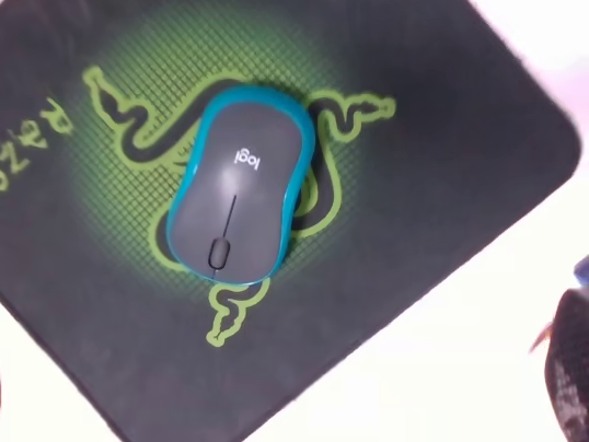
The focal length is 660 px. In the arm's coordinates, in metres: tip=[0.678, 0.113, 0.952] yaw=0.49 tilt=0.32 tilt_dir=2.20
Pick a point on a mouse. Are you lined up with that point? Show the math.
Mouse: pixel (232, 206)
Spot straight below the gripper: (268, 216)
Gap right in the picture ≈ -0.016 m
Gap up in the picture ≈ 0.005 m
Picture right, in the arm's axes = (cos(yaw), sin(yaw)) = (cos(0.49), sin(0.49)) = (0.882, 0.471)
Picture up, in the arm's axes = (-sin(yaw), cos(yaw)) = (-0.471, 0.882)
Move = gap right × picture right + gap up × picture up = -0.016 × (0.882, 0.471) + 0.005 × (-0.471, 0.882) = (-0.016, -0.003) m
Goal = tip + move = (0.678, 0.113) + (-0.016, -0.003) = (0.662, 0.110) m
Distance to move = √((-0.016)² + (-0.003)²) = 0.016 m
Lined up (within 0.02 m)? 0.016 < 0.02, so yes
